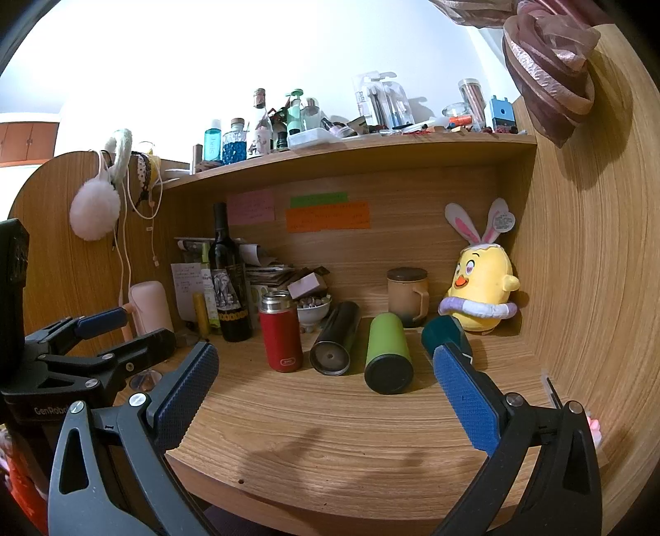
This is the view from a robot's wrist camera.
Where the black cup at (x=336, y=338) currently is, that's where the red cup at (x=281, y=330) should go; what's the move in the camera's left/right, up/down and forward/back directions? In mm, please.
right by 85 mm, down by 15 mm, forward by 7 mm
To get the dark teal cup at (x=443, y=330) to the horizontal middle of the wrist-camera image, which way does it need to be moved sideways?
left
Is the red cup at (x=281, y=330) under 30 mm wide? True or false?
false
